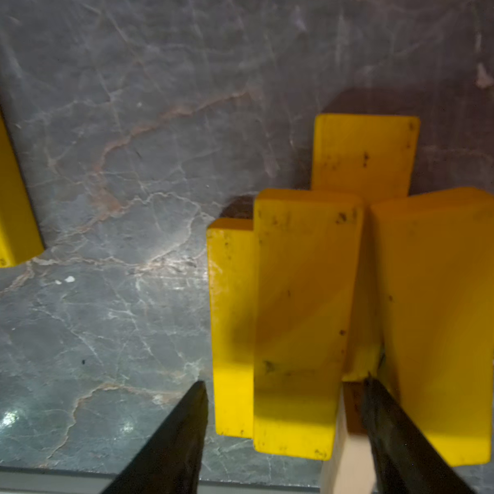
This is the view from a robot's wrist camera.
Lateral offset direction of the tilted block at (437,320) relative to the TCP: left or right?
right
In the image, to point at the tilted block at (437,320), up or down for the end effector?
up
Depth to the tilted block at (437,320), please. Round it.
3 inches
